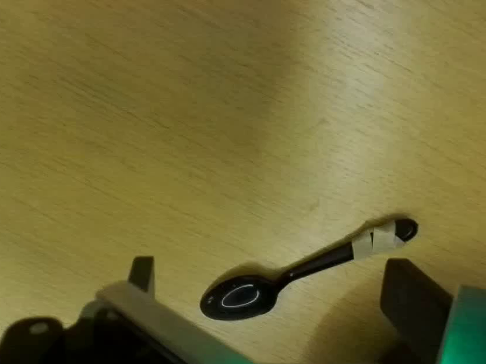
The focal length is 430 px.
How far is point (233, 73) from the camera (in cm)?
25.6
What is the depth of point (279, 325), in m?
0.310
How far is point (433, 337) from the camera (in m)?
0.130
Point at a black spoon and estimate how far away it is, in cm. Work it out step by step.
Pixel: (310, 268)
Endpoints: (202, 312), (418, 229)
Span in pixels = √((418 − 202)² + (312 − 229)²) = 231 px
True span ≈ 15.2 cm
Depth = focal length × true span / span in pixels = 430 × 15.2 / 231 = 28.3 cm
